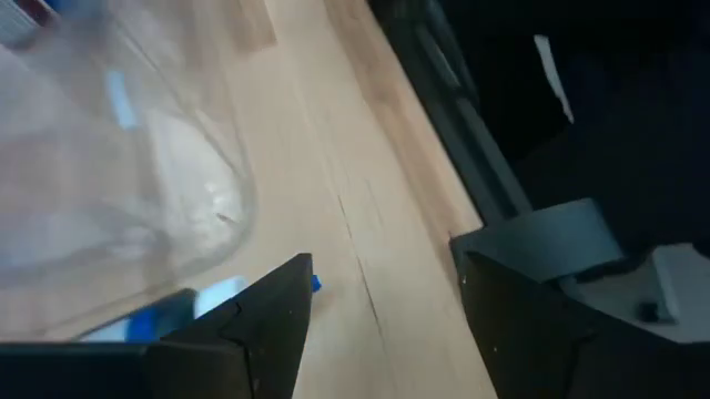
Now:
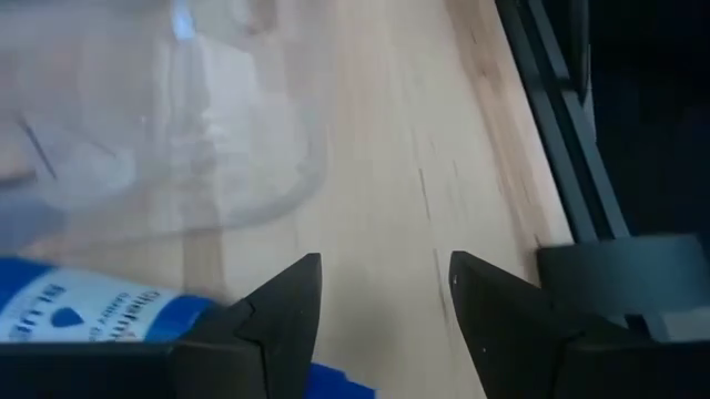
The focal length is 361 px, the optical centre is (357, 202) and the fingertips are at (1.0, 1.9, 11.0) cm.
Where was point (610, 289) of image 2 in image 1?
[521, 261]
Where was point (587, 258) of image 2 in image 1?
[497, 236]
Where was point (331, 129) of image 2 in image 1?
[260, 174]
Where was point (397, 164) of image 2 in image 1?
[318, 193]
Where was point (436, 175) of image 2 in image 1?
[352, 198]
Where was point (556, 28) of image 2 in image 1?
[437, 48]
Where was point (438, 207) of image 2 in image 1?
[357, 223]
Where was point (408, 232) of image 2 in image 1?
[333, 249]
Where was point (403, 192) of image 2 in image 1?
[325, 216]
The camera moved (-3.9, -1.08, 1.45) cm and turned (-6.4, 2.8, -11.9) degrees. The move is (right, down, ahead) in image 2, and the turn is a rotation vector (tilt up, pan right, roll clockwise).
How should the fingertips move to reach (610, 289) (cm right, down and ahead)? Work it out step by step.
Same point in image 1: (521, 261)
Lens distortion: small
With the camera's turn undone = (521, 261) rotated by (6.4, -2.8, 11.9) degrees = (487, 249)
Parallax in x = 487 - 610 = -123 px
Pixels from centre = 487 - 357 = 130 px
Depth = (focal length × move right - pixels from centre × move ahead) / parallax = (361 × (-3.9) - 130 × 1.45) / (-123) = (-1407.9 - 188.5) / (-123) = -1596.4 / (-123) = 13.0 cm
Right of the camera ≈ 9.3 cm
Down from the camera ≈ 3.2 cm
From the fingertips = (right, down, depth) - fingertips = (9.3, 3.2, 13.0) - (1.0, 1.9, 11.0) = (8.3, 1.3, 2.0) cm
Between the fingers? no
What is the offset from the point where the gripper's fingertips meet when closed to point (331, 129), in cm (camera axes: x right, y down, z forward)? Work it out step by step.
Same point in image 1: (260, 174)
Lens distortion: small
With the camera's turn undone = (260, 174) rotated by (6.4, -2.8, 11.9) degrees = (251, 110)
Parallax in x = 251 - 331 = -80 px
Pixels from centre = 251 - 357 = -106 px
Depth = (focal length × move right - pixels from centre × move ahead) / parallax = (361 × (-3.9) - (-106) × 1.45) / (-80) = (-1407.9 - (-153.7)) / (-80) = -1254.2 / (-80) = 15.7 cm
Right of the camera = (x - centre x) × depth / focal length = (331 - 357) × 15.7 / 361 = -1.1 cm
Down from the camera = (y - centre y) × depth / focal length = (129 - 202) × 15.7 / 361 = -3.2 cm
From the fingertips = (right, down, depth) - fingertips = (-1.1, -3.2, 15.7) - (1.0, 1.9, 11.0) = (-2.1, -5.1, 4.7) cm
Between the fingers? no
